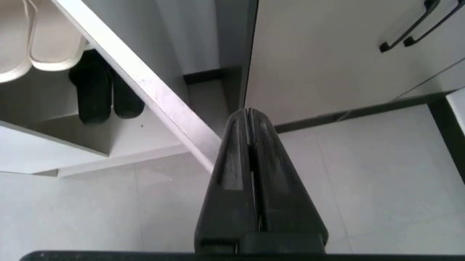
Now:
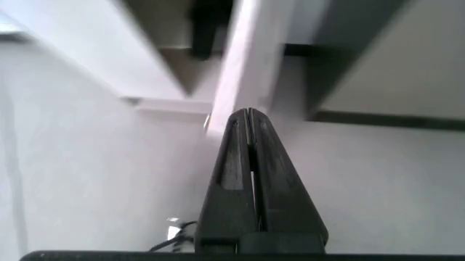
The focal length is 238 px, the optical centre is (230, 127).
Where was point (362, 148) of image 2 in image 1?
[293, 154]
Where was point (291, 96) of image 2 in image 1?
[216, 123]
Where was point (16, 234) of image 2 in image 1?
out of view
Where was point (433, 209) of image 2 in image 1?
[368, 191]
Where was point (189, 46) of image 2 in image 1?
[77, 112]
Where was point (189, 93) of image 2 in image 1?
[106, 153]
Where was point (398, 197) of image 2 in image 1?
[337, 190]
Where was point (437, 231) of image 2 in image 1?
[376, 211]
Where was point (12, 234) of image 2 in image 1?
out of view
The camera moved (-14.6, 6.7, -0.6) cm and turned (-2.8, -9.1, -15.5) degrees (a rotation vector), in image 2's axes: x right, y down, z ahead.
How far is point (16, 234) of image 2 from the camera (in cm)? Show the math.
Match in image 1: out of view, so can't triangulate
Estimated depth ≈ 101.4 cm
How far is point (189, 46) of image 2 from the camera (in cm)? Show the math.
Match in image 1: (77, 112)
Lens distortion: small
With the camera's turn undone = (77, 112) rotated by (2.8, 9.1, 15.5) degrees = (135, 69)
Parallax in x = 135 - 189 = -54 px
Pixels from centre = 135 - 230 = -95 px
Depth = (focal length × move right - pixels from centre × move ahead) / parallax = (238 × (-14.6) - (-95) × (-0.6)) / (-54) = (-3474.8 - 57) / (-54) = -3531.8 / (-54) = 65.4 cm
